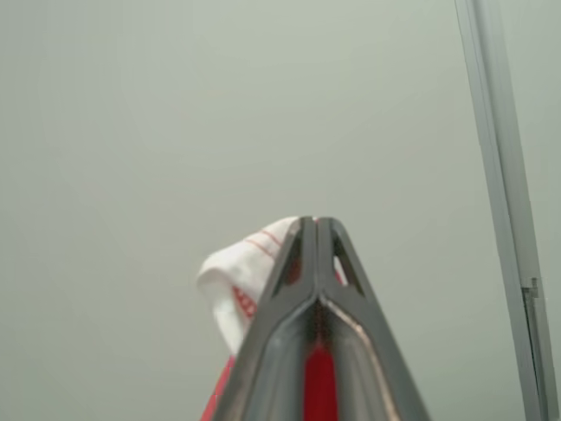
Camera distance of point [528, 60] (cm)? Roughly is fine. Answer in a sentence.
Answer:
Point [528, 60] is at a depth of 66 cm.
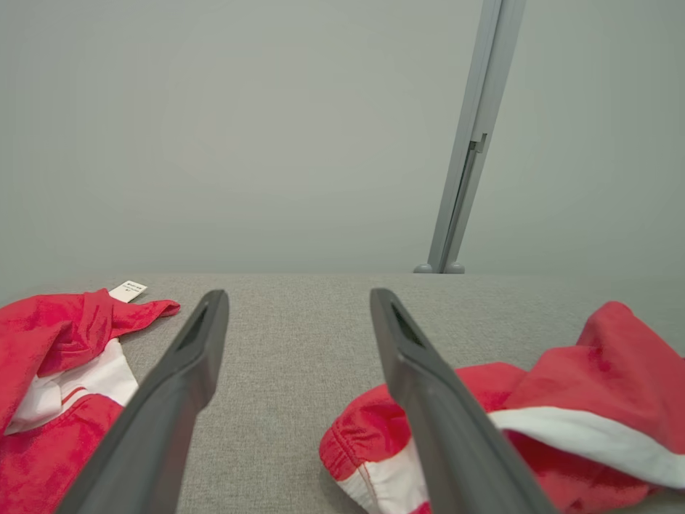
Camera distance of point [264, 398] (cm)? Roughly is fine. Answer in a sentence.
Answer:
Point [264, 398] is at a depth of 24 cm.
